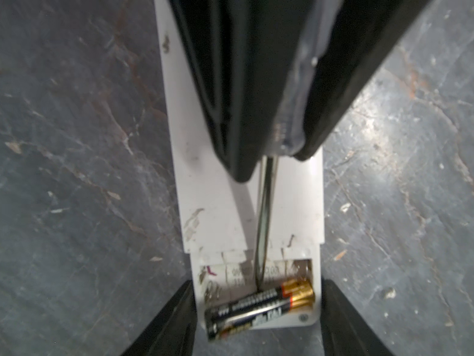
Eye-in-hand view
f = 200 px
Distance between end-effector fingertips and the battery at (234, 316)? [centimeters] The gap is 1.7 centimeters.
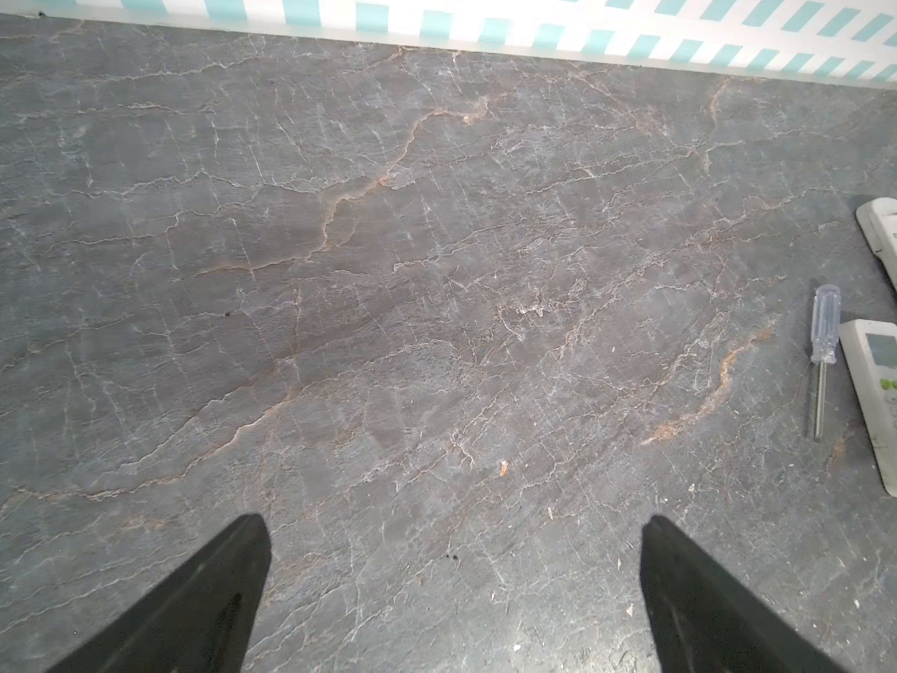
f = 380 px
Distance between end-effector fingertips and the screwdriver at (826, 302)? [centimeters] The gap is 43.5 centimeters.
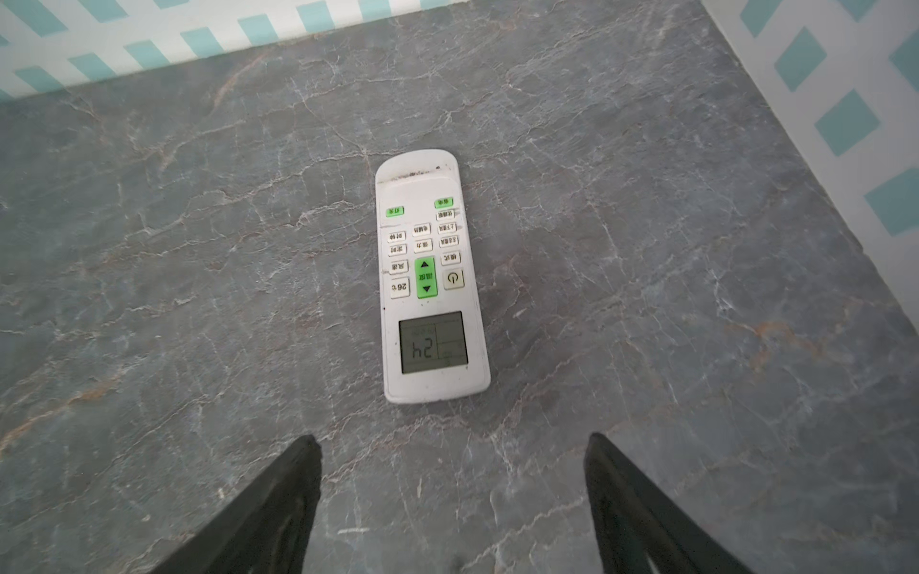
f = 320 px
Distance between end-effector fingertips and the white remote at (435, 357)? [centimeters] The gap is 7.6 centimeters.
